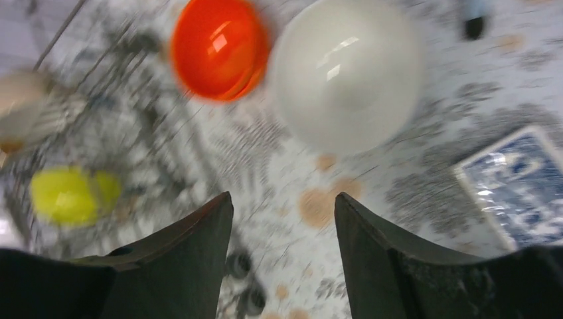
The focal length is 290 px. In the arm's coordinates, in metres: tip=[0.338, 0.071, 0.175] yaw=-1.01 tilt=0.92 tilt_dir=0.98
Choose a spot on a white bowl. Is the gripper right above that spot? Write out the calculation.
White bowl: pixel (344, 76)
Where the gripper would land: (362, 171)
Gap right in the image ≈ 0.006 m (measured in the arm's xy plane; from this camera angle, the point appears left of the landing spot)
Gap up in the image ≈ 0.080 m
Image right, in the arm's axes = (cos(yaw), sin(yaw)) = (cos(-1.01), sin(-1.01)) = (0.532, -0.847)
Image up, in the arm's axes = (-sin(yaw), cos(yaw)) = (0.847, 0.532)
Move = gap right × image right + gap up × image up = 0.006 × (0.532, -0.847) + 0.080 × (0.847, 0.532) = (0.071, 0.037) m
Target = tip + move = (0.338, 0.071) + (0.071, 0.037) = (0.409, 0.108) m
Length of the move = √(0.071² + 0.037²) = 0.080 m
Lined up (within 0.02 m)? 0.080 ≥ 0.02, so no
